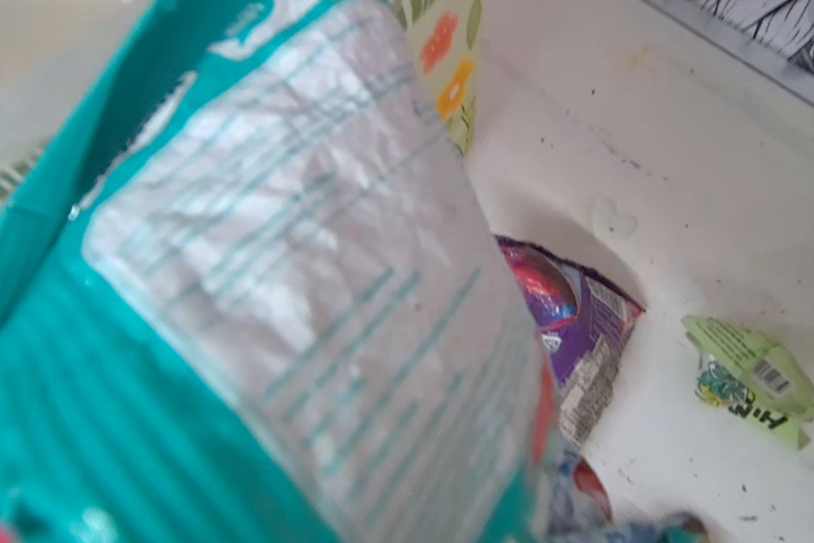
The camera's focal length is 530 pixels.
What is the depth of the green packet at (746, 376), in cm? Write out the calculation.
Physical size ~ 4.5 cm
Edge pixels: (729, 411), (769, 335)
Apparent size = sqrt((769 - 729)**2 + (411 - 335)**2) = 86 px
Depth = focal length * physical size / apparent size = 530 * 4.5 / 86 = 27.7 cm
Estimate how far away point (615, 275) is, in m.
0.37
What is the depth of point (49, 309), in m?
0.07
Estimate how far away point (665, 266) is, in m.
0.37
